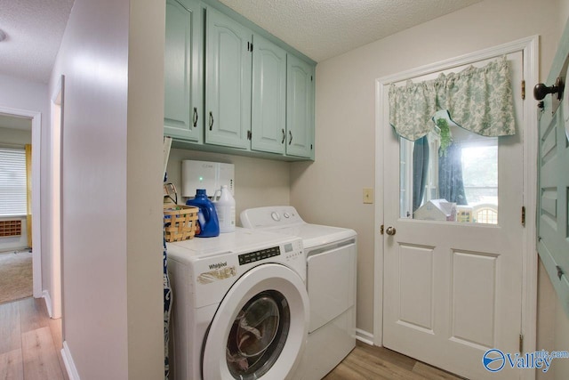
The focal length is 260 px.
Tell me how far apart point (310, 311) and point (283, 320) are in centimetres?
21

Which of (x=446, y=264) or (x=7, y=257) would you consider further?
(x=7, y=257)

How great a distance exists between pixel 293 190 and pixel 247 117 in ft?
3.19

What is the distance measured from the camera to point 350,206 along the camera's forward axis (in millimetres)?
2135

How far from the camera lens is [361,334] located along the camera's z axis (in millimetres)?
2055

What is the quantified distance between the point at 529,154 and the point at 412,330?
52.5 inches

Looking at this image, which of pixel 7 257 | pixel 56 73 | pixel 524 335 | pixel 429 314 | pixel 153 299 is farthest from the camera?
pixel 7 257

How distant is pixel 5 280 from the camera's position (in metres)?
3.38

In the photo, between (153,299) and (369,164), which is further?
(369,164)

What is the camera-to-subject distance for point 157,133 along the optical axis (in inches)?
36.5

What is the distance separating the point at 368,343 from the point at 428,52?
217 centimetres

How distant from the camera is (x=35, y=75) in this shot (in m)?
2.59

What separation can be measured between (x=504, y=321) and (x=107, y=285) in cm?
209

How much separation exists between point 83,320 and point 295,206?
5.68 feet

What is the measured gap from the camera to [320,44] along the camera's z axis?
6.64 feet

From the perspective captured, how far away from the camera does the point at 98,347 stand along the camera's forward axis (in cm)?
117

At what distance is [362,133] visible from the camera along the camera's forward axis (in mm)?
2062

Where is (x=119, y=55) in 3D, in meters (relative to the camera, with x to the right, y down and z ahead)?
(-0.60, -0.49, 0.93)

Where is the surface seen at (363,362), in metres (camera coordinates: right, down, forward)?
(0.54, 1.19, 1.79)

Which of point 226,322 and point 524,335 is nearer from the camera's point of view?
point 226,322

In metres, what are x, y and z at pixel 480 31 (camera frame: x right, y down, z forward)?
(1.20, -0.97, 1.58)

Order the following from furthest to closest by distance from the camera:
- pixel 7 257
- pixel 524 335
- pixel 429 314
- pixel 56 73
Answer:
pixel 7 257 → pixel 56 73 → pixel 429 314 → pixel 524 335

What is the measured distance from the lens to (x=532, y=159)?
4.65 ft
